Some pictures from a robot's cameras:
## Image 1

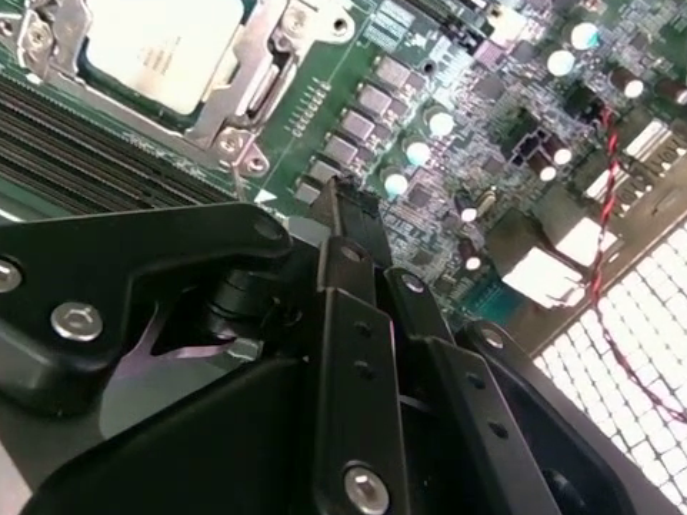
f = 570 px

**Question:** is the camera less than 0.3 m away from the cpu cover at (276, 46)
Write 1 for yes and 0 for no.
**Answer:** 1

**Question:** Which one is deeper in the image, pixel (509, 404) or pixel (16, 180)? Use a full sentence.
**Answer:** Comparing pixel (16, 180) with pixel (509, 404), the object at greater depth is pixel (16, 180).

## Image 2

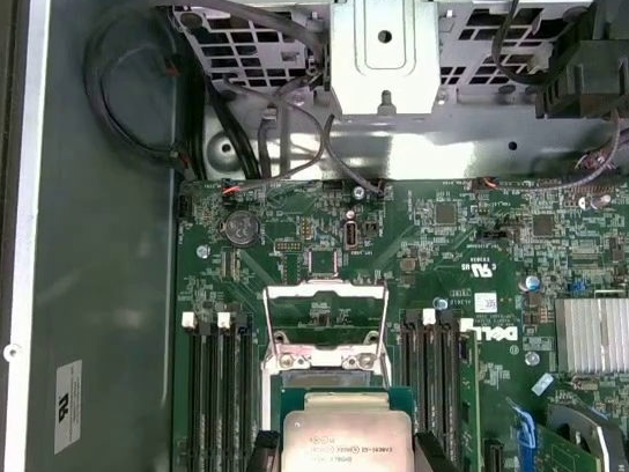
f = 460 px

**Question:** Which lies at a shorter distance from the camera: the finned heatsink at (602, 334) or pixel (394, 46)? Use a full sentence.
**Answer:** Weighing the finned heatsink at (602, 334) against pixel (394, 46) for camera distance, the nearer is pixel (394, 46).

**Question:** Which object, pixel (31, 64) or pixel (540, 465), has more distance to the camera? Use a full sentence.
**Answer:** Between pixel (31, 64) and pixel (540, 465), the more distant from the lens is pixel (540, 465).

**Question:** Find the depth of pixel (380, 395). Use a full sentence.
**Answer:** The depth of pixel (380, 395) is 0.162 m.

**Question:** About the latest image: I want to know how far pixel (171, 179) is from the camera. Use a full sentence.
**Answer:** The depth of pixel (171, 179) is 0.276 m.

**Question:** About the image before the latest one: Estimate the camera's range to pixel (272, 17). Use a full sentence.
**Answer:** The photo places pixel (272, 17) at a depth of 0.171 m.

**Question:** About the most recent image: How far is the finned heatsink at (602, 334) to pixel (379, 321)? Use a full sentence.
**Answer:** The estimated distance from pixel (379, 321) to the finned heatsink at (602, 334) is 0.125 m.

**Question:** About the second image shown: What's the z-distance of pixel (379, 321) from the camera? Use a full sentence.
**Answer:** In camera coordinates, pixel (379, 321) has a depth of 0.270 m.

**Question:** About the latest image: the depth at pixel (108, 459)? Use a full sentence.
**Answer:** Pixel (108, 459) is at a depth of 0.195 m.

